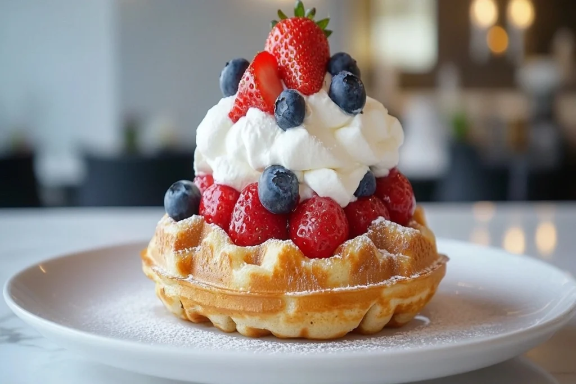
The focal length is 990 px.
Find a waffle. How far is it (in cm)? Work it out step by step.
Pixel: (295, 279)
Edges: (145, 274), (438, 281)
Size in pixels = sqrt((438 - 145)**2 + (281 - 274)**2) = 293 px
Actual size ~ 10.9 cm
Distance from the camera = focal length * actual size / size in pixels = 990 * 10.9 / 293 = 36.8 cm
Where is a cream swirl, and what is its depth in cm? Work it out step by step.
Pixel: (301, 147)
Edges: (196, 149), (401, 144)
Size in pixels = sqrt((401 - 196)**2 + (149 - 144)**2) = 205 px
Actual size ~ 8.1 cm
Distance from the camera = focal length * actual size / size in pixels = 990 * 8.1 / 205 = 39.1 cm
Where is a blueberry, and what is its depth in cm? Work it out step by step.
Pixel: (278, 189)
Edges: (273, 165), (283, 213)
Size in pixels = sqrt((283 - 273)**2 + (213 - 165)**2) = 49 px
Actual size ~ 1.8 cm
Distance from the camera = focal length * actual size / size in pixels = 990 * 1.8 / 49 = 36.4 cm
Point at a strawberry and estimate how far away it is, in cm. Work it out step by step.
Pixel: (258, 87)
Edges: (235, 122), (273, 56)
Size in pixels = sqrt((273 - 235)**2 + (122 - 56)**2) = 76 px
Actual size ~ 3.0 cm
Distance from the camera = focal length * actual size / size in pixels = 990 * 3.0 / 76 = 39.1 cm
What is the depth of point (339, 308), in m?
0.359
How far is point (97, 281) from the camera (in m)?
0.439
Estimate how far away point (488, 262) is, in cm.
45.4
